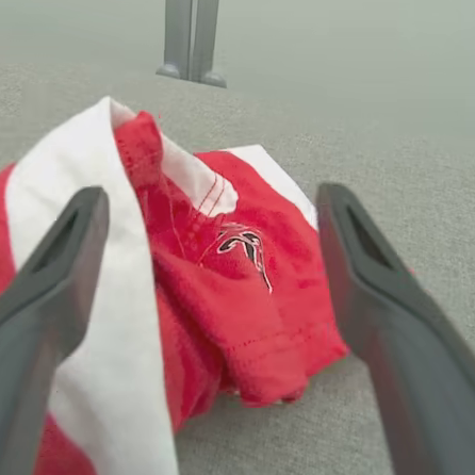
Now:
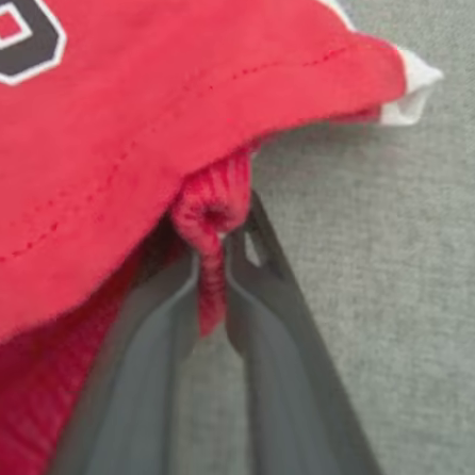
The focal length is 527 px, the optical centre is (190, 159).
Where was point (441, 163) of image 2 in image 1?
hidden
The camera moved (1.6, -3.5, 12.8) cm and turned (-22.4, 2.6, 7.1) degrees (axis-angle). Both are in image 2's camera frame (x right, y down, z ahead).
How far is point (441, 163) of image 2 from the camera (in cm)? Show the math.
Same point in image 1: hidden, so can't triangulate
Depth ≈ 13.1 cm
